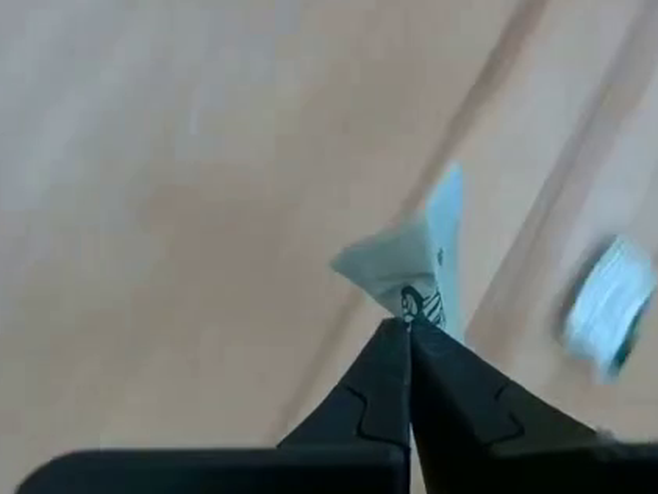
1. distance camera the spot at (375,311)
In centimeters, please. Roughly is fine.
Estimated at 17 cm.
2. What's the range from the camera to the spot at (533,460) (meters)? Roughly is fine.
About 0.05 m from the camera.
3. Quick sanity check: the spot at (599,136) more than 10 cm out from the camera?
Yes
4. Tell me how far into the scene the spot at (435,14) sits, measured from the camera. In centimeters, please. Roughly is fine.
Estimated at 17 cm.
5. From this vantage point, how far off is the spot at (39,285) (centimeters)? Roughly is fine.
Roughly 14 cm.
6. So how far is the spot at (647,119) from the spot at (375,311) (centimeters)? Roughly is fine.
I'd say 14 cm.
